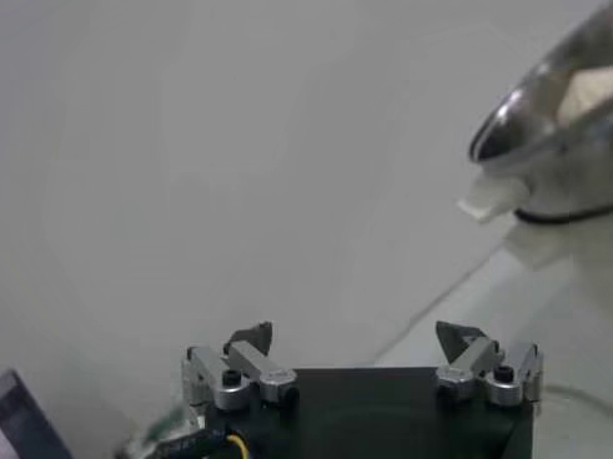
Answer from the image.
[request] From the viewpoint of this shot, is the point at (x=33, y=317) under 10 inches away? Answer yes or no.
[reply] No
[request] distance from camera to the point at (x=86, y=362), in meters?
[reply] 0.786 meters
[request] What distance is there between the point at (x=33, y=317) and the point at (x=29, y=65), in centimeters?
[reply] 44.3 centimeters
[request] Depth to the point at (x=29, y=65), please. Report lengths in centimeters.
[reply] 71.7 centimeters
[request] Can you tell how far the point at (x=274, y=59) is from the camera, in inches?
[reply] 26.9 inches
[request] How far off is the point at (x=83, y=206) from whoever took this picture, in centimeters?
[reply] 74.4 centimeters
